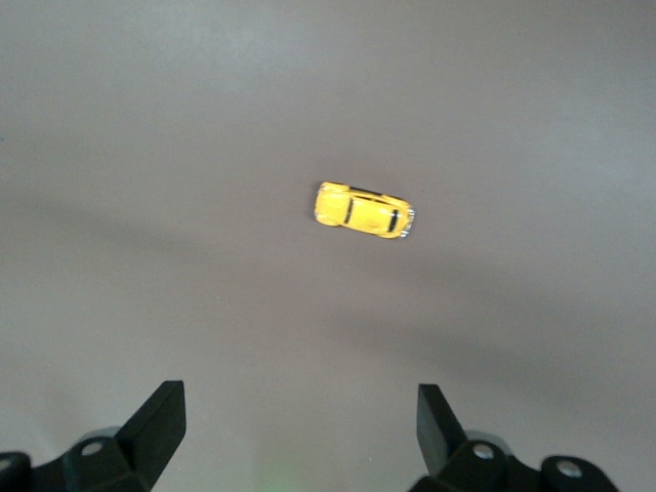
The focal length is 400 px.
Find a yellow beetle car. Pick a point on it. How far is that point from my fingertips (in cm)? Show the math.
Where the fingertips would meet: at (304, 392), depth: about 16.4 cm
Yellow beetle car: at (364, 210), depth: about 42.3 cm
Forward = object depth - fingertip depth = 42.3 - 16.4 = 25.9 cm
Right of the fingertips: about 4.7 cm
Down from the fingertips: about -9.9 cm
Distance = sqrt(forward^2 + right^2 + down^2) = sqrt(25.9^2 + 4.7^2 + (-9.9)^2) = 28.1 cm
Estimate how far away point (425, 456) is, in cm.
13.5
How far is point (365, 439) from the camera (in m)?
0.540
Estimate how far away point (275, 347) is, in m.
0.511
